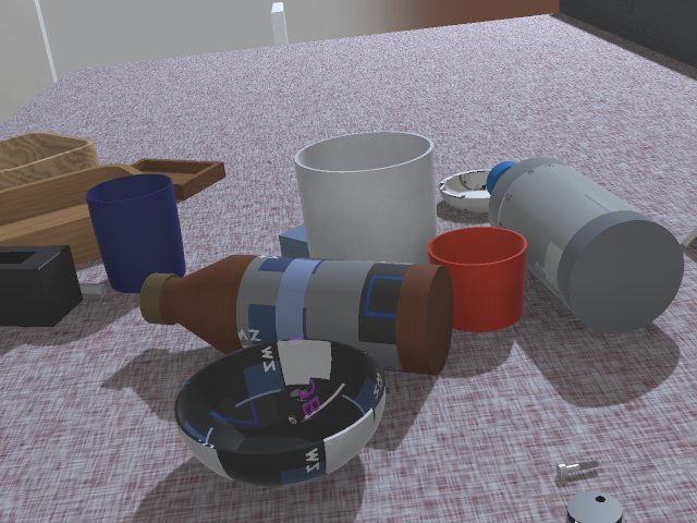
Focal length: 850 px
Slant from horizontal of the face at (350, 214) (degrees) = 89
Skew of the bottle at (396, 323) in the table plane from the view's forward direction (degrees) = 67
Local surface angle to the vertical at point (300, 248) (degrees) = 0
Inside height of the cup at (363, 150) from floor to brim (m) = 0.09
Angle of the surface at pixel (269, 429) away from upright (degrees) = 89
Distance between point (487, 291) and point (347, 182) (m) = 0.10
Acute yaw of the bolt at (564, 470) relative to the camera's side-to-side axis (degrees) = 10
